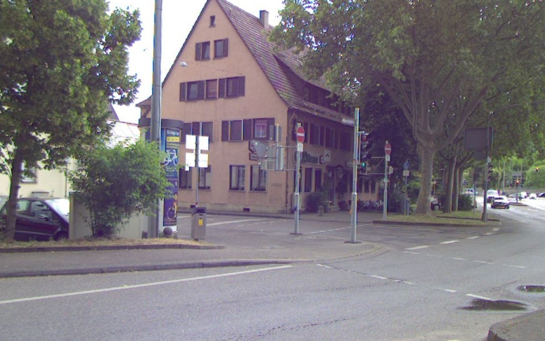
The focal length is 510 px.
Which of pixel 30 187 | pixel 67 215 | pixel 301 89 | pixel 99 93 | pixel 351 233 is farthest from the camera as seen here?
pixel 301 89

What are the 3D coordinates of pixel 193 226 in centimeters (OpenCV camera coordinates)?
(-218, 147, 1391)

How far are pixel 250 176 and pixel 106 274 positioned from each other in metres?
25.7

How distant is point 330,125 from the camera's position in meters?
39.3

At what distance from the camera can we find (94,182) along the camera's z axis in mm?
12324

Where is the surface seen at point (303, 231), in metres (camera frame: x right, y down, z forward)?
(1.10, 2.14, 18.91)

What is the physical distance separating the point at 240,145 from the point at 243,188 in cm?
271

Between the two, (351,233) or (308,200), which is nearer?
(351,233)

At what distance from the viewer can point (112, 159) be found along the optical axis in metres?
11.8

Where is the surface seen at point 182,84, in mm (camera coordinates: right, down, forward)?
(-6488, -5876, 36529)

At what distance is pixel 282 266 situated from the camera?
10106mm

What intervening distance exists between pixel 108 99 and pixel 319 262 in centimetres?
580

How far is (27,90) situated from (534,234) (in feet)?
60.1

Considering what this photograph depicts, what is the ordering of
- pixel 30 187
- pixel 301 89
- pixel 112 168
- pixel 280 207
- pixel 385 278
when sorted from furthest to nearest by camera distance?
pixel 301 89 → pixel 280 207 → pixel 30 187 → pixel 112 168 → pixel 385 278

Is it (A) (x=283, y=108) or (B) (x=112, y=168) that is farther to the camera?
(A) (x=283, y=108)

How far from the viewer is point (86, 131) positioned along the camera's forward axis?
37.4 feet

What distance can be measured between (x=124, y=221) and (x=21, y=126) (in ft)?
12.6

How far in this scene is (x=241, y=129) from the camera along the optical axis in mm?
34089

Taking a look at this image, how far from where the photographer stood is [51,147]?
11.2 meters

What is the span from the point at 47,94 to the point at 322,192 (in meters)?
28.0

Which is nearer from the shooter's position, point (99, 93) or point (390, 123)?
point (99, 93)

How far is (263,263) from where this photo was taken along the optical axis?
10.2 meters

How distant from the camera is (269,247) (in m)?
12.8
